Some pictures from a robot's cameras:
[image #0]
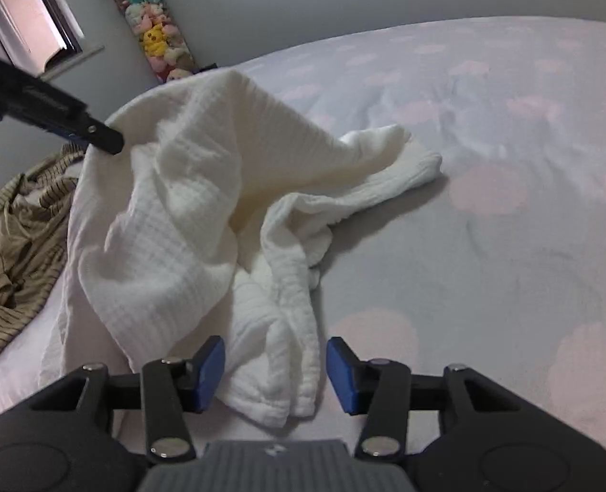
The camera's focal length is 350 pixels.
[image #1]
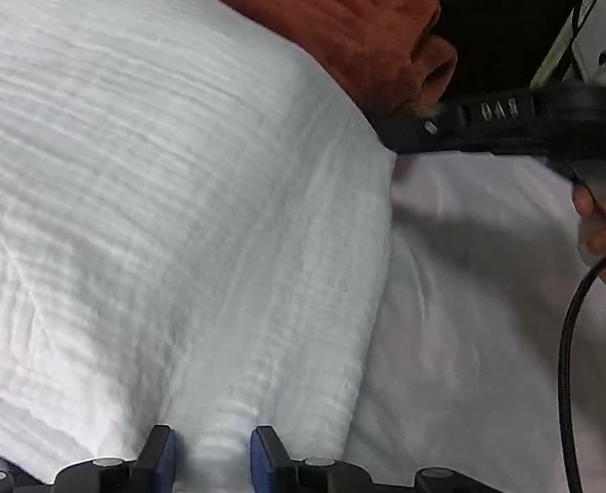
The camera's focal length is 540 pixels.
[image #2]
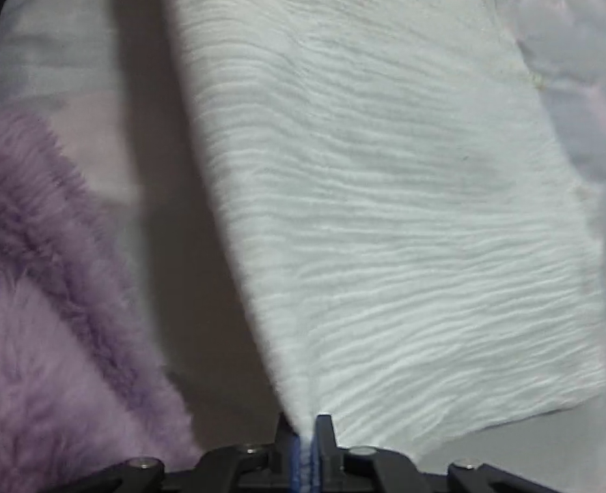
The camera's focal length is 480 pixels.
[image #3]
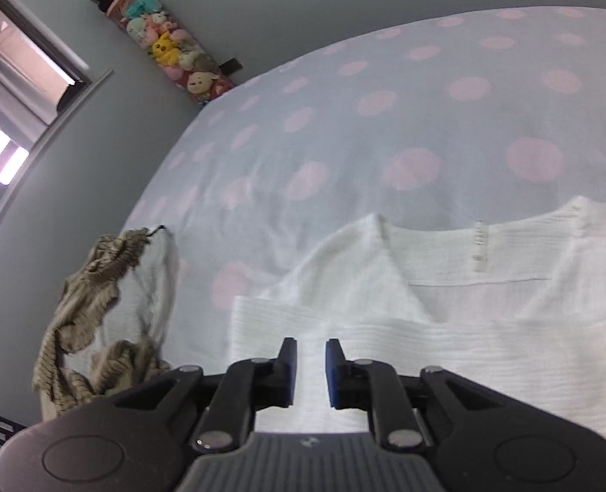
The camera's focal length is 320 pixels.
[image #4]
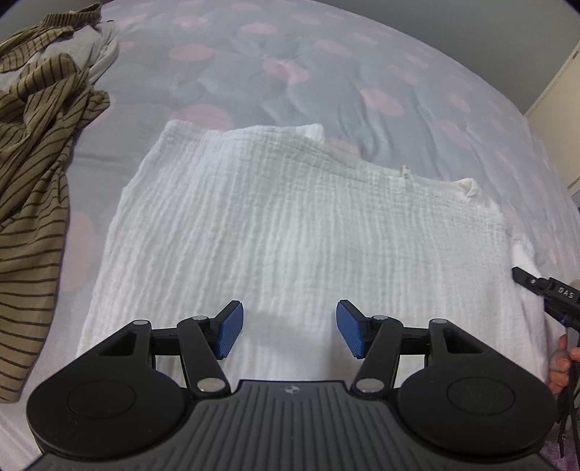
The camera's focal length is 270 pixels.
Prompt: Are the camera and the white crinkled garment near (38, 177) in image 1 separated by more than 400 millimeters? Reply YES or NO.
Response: NO

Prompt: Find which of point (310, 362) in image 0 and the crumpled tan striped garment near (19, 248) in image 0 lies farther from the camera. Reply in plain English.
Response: That's the crumpled tan striped garment near (19, 248) in image 0.

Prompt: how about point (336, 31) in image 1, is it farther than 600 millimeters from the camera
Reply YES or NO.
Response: NO

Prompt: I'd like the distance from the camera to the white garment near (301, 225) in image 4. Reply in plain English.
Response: It's 208 millimeters away.

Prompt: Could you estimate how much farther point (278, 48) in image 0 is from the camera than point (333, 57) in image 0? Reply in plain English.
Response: Depth difference is 1048 millimeters.

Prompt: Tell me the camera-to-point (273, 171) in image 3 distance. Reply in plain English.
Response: About 520 millimeters from the camera.

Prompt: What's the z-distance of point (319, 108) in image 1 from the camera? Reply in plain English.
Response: Point (319, 108) in image 1 sits about 235 millimeters away.

